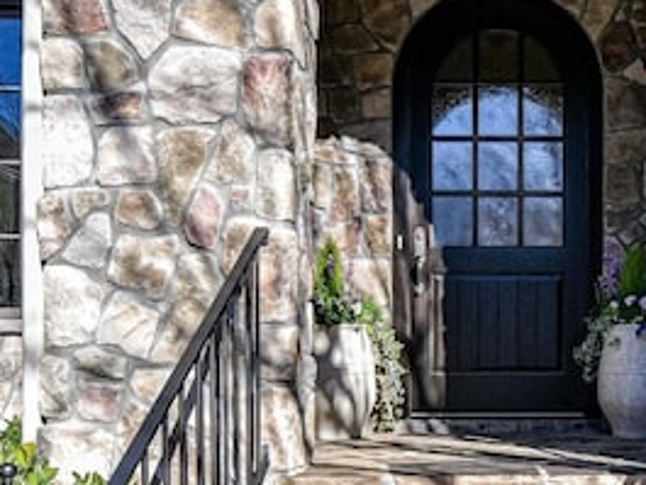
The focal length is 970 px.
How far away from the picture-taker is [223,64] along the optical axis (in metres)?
3.37

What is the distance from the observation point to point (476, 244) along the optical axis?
16.3 ft

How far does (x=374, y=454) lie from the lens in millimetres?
3754

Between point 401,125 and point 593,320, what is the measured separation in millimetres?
1410

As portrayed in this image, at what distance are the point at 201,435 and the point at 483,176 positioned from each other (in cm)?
271

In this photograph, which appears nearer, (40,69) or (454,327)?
(40,69)

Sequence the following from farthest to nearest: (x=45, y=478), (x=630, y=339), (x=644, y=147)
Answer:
(x=644, y=147), (x=630, y=339), (x=45, y=478)

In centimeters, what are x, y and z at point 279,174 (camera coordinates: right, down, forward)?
(-14, -23, 335)

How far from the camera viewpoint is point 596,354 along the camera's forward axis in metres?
4.39

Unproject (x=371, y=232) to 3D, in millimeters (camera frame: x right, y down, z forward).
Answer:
(254, -48, 4891)

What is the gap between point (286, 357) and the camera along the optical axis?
10.9 feet

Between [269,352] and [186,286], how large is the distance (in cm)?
35

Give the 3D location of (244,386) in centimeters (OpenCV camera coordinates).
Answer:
(-25, 48, 333)

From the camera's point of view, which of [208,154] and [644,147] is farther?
[644,147]

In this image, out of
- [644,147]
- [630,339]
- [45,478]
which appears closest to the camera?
[45,478]

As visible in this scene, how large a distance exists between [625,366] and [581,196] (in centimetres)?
119

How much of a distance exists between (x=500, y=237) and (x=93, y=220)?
89.0 inches

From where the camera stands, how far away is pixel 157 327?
3.39 meters

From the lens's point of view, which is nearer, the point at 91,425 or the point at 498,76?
the point at 91,425

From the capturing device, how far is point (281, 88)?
132 inches

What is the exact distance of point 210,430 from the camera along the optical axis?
303 centimetres

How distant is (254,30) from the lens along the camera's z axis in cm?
337

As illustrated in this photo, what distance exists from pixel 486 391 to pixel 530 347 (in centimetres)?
32
